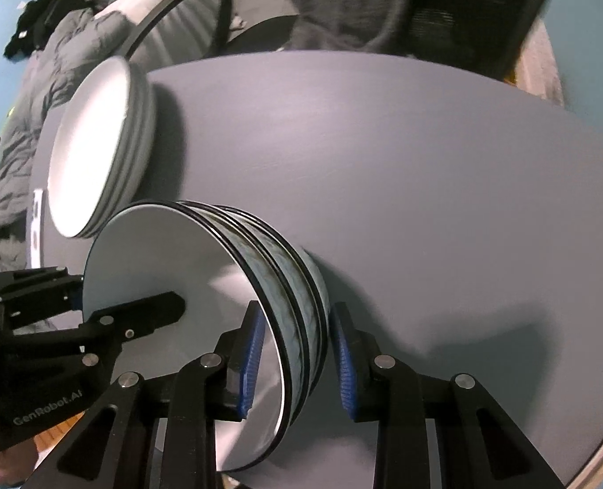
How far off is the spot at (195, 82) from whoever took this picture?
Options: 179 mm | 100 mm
179 mm
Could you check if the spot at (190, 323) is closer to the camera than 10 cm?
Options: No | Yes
No
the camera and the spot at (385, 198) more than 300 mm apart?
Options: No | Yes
No
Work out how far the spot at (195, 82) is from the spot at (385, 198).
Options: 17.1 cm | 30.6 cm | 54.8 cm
17.1 cm
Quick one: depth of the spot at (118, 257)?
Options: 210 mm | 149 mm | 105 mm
105 mm
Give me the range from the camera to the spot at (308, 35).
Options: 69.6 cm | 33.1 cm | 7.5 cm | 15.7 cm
33.1 cm
